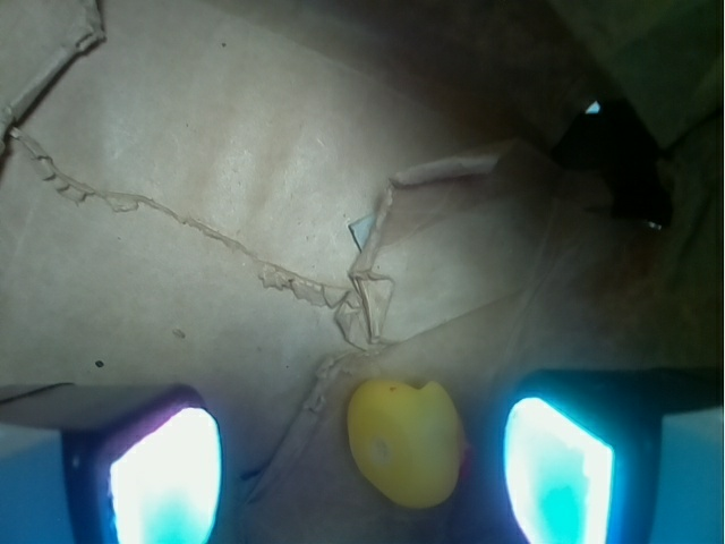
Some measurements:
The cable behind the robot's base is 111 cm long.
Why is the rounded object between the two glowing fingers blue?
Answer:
It's actually yellow.
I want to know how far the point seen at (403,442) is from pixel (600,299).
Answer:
71 millimetres
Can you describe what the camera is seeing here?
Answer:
The camera looks down on a creased, brownish surface that resembles paper or cardboard, with ragged folds running across it. A rounded yellow object sits near the bottom, between two gripper fingers that glow bright cyan and white. The upper right is in dark shadow.
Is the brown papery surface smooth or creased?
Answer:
Creased and torn-looking
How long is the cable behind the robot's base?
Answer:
111 cm
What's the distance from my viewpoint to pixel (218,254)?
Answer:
106 millimetres
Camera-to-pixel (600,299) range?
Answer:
106 millimetres
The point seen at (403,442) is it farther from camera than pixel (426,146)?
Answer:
no
